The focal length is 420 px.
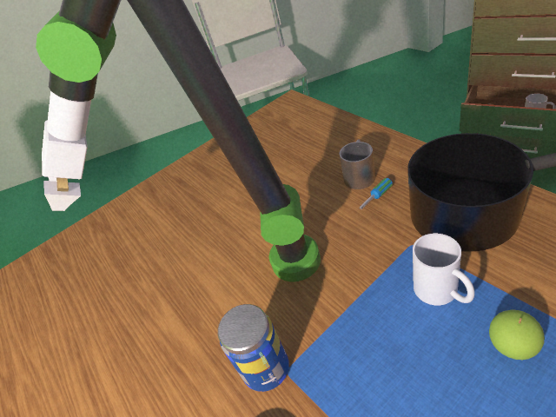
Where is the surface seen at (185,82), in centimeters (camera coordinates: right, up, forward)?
(-11.7, 15.8, 52.4)

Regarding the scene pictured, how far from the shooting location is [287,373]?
2.133 ft

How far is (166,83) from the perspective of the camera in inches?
106.75

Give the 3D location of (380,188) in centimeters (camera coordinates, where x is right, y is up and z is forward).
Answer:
(21.7, 4.3, 87.4)

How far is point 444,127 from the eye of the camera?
7.363 feet

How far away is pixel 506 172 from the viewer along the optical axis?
78.4 cm

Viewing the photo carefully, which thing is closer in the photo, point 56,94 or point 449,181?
point 56,94

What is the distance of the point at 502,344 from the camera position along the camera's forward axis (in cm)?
57.0

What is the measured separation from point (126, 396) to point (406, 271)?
52.4cm

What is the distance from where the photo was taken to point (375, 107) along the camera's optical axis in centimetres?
253.7

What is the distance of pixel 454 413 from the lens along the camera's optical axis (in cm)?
56.2

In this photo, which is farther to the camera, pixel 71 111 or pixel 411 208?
pixel 411 208

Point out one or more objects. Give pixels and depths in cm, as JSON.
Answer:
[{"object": "screwdriver", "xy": [378, 191], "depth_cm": 87.1}, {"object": "pot", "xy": [471, 183], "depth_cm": 84.8}, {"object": "jar", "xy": [253, 347], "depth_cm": 55.9}, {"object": "mug", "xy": [439, 279], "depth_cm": 63.1}]

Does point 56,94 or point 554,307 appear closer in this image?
point 56,94

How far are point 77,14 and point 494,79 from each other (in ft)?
6.043

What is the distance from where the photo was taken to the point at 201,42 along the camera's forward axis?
0.506 m

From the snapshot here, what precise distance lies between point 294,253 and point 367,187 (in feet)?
0.876

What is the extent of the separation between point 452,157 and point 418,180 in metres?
0.081
